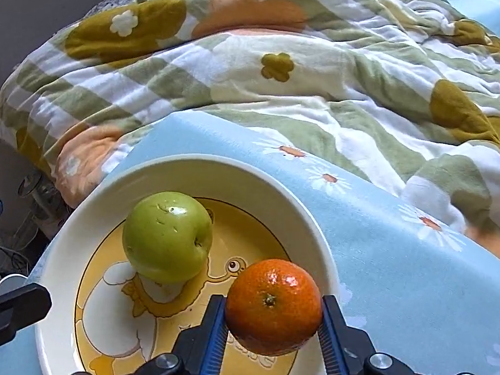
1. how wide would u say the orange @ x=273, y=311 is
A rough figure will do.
0.04 metres.
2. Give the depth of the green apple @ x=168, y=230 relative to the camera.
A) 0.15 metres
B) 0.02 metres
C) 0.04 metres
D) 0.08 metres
A)
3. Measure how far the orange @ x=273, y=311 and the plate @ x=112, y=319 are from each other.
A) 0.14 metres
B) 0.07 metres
A)
